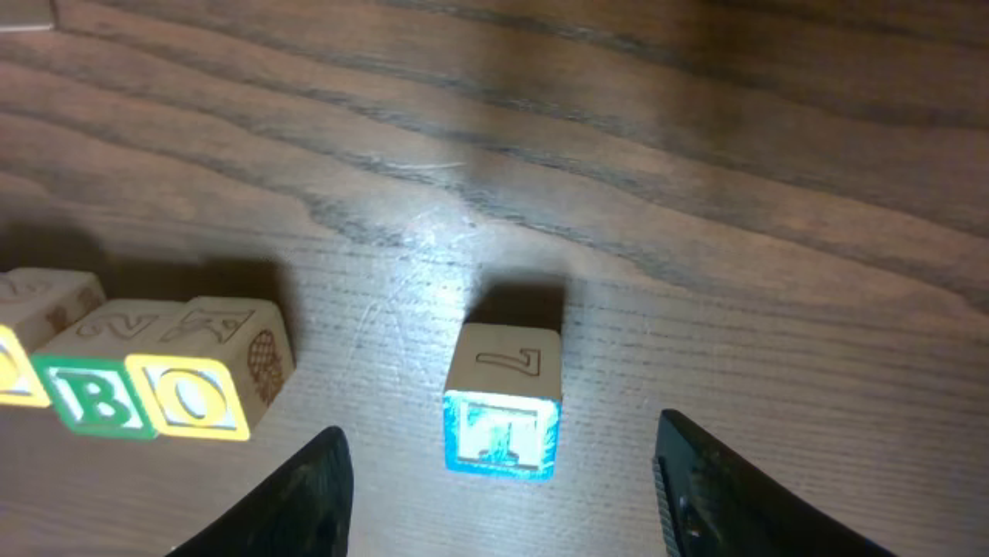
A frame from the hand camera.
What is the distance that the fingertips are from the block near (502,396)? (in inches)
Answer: approximately 1.3 inches
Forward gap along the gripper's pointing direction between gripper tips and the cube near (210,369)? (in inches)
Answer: approximately 1.5 inches
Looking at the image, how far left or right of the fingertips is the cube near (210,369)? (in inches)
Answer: left 2.9 inches
